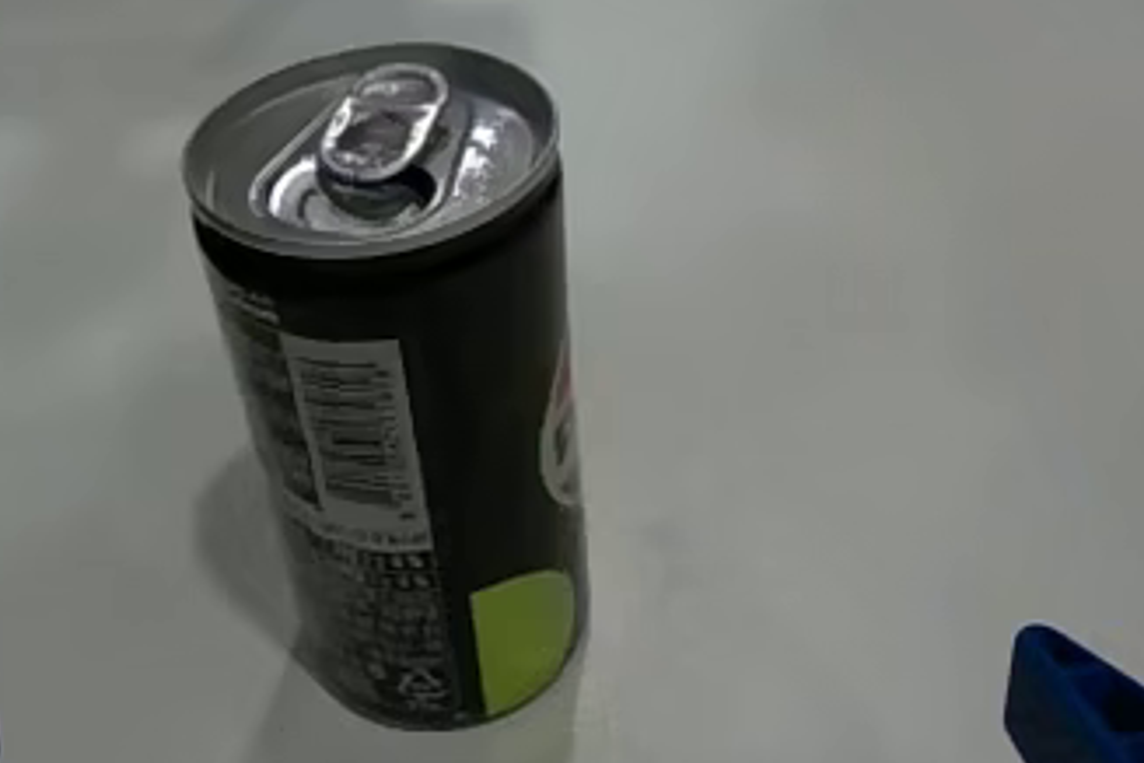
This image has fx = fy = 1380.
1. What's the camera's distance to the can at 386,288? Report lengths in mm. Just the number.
173
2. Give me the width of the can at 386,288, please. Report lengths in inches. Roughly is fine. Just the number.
2
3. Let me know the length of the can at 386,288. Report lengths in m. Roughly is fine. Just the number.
0.11
